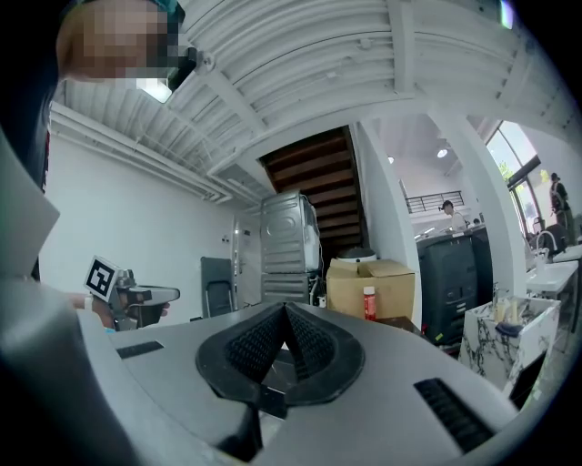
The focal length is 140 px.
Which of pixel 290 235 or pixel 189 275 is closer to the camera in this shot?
pixel 290 235

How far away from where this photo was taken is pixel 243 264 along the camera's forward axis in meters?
2.829

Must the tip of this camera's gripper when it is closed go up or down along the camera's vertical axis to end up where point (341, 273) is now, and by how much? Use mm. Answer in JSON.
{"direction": "down", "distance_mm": 283}

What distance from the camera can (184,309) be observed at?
1607 mm

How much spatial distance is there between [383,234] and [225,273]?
250.5 centimetres

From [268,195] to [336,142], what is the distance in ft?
5.277

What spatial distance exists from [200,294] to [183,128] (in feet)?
8.033

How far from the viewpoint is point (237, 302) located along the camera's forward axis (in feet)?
8.214

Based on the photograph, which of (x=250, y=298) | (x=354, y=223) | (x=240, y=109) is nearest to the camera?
(x=240, y=109)

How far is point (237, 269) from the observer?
2679 mm

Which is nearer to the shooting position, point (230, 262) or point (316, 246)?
point (316, 246)

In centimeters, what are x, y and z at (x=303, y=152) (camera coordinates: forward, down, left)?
(171.3, -108.4, -16.2)

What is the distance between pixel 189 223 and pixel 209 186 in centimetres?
71.5

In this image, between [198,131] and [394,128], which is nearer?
[198,131]

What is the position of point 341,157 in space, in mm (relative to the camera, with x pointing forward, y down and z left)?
(1692, -1034, -689)

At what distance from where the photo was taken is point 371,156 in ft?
4.025

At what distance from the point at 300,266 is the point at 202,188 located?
2178 millimetres

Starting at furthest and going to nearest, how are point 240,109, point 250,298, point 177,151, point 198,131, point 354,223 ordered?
point 250,298 → point 354,223 → point 177,151 → point 198,131 → point 240,109

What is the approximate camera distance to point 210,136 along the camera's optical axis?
1450mm

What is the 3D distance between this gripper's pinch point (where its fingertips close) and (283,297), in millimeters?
1246

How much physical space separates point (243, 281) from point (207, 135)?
2.675 metres

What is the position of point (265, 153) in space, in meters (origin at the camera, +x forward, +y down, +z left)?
(1.635, -1.029, 0.343)

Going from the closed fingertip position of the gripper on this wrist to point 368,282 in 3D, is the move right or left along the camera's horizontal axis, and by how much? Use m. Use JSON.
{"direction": "right", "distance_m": 0.458}

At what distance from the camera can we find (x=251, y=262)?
119.70 inches

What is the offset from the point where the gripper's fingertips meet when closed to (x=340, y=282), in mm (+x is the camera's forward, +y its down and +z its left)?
(694, 261, -313)

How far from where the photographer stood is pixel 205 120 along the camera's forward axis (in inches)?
48.05

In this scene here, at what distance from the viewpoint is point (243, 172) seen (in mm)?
2206
